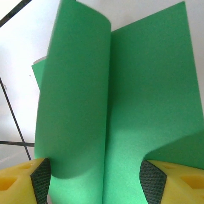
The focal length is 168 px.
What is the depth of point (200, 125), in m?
0.07
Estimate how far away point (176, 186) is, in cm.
6.1
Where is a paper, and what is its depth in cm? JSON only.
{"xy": [150, 106], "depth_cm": 7.6}
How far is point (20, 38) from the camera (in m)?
0.11
